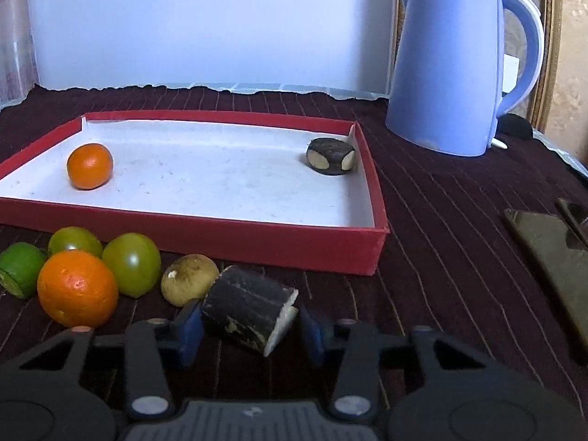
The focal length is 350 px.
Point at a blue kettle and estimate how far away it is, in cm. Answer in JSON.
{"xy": [447, 101], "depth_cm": 34.7}
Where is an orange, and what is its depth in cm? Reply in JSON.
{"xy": [77, 287], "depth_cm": 14.4}
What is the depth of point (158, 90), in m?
0.605
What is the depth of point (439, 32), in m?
0.317
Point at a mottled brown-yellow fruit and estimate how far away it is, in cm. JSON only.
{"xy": [190, 276], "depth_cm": 16.8}
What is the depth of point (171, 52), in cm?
90.2
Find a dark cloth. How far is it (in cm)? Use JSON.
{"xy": [452, 272], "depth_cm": 19.5}
